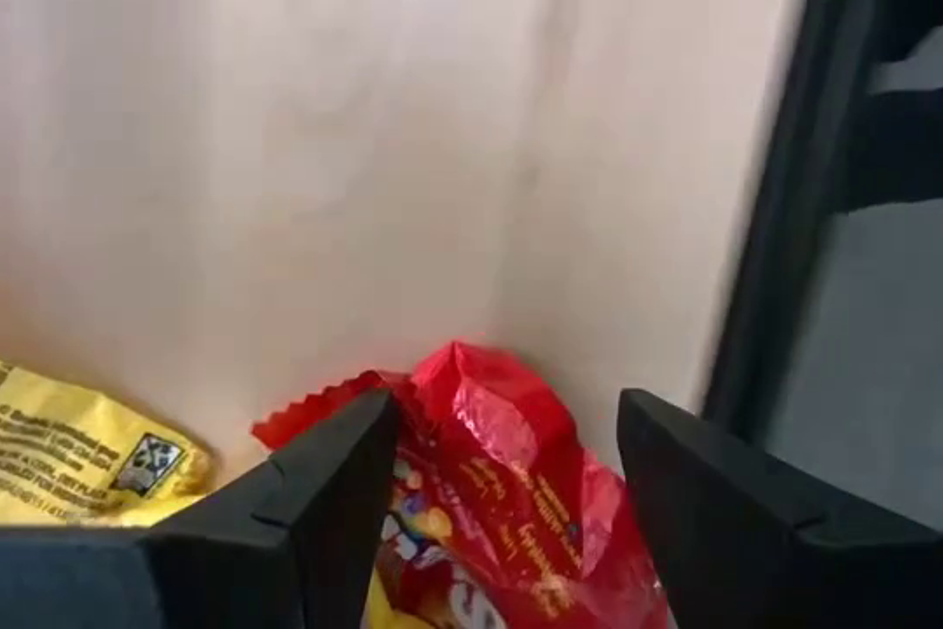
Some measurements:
Which way should the wrist camera pan, right or left, to push the yellow packet seen at (20, 456) out of the image soonest?

Right.

For someone standing in front of the camera and facing it, is the yellow packet seen at (20, 456) to their left or right?

Right.

